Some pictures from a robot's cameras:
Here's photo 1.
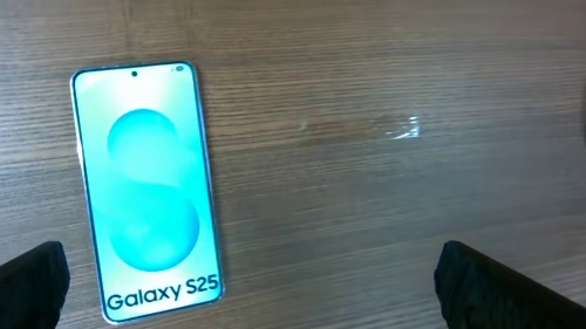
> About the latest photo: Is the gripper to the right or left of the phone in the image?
Right
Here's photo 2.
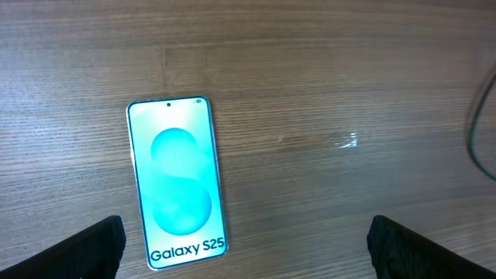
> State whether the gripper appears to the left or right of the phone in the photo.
Right
